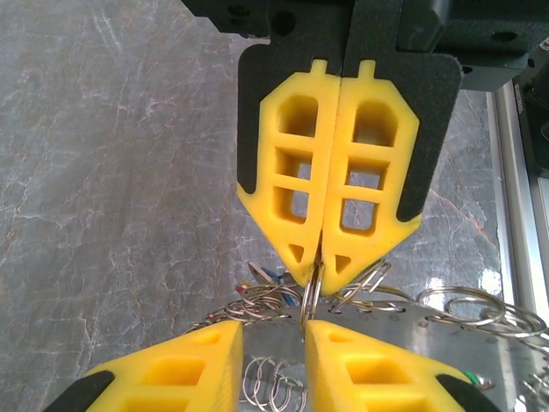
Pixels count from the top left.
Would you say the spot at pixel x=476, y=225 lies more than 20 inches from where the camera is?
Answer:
No
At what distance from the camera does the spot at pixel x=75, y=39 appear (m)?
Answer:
Depth: 0.412 meters.
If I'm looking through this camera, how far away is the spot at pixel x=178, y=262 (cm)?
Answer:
About 25.9 centimeters.
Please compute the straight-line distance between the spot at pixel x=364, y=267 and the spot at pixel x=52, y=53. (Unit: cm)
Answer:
Just about 45.8 centimeters.
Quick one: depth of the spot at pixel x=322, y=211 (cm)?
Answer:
The spot at pixel x=322, y=211 sits about 9.4 centimeters away.
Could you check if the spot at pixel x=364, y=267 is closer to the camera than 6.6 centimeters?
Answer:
No
